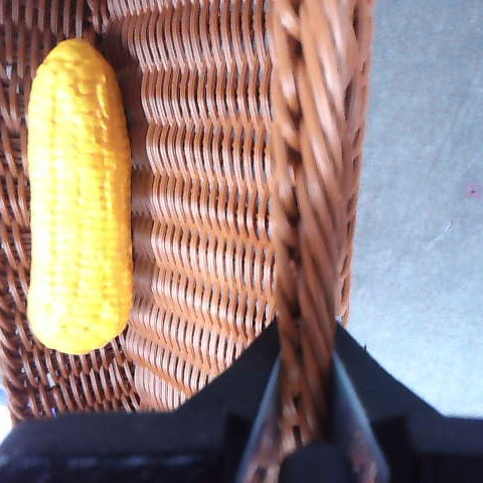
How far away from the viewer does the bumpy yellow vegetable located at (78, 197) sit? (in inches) 8.1
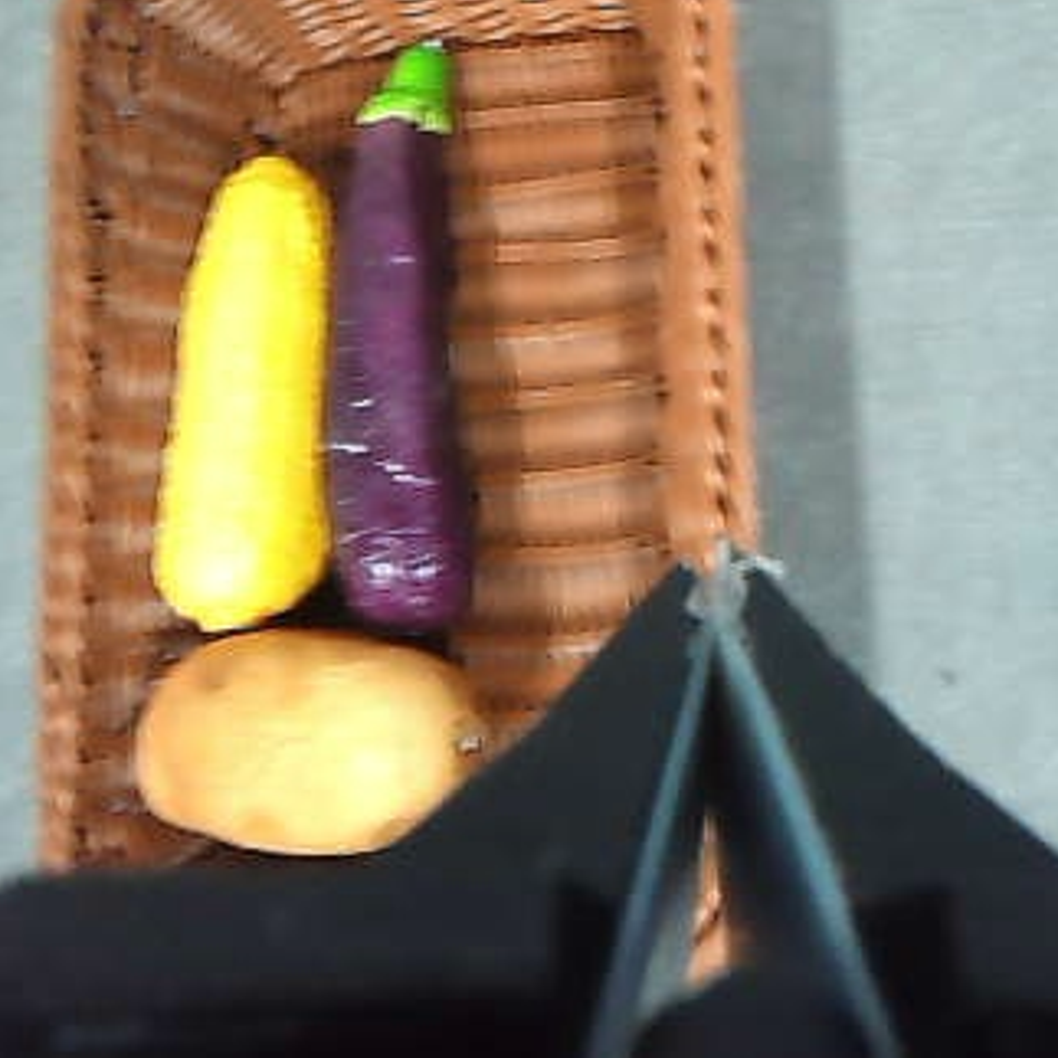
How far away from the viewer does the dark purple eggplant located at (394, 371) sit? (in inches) 15.5
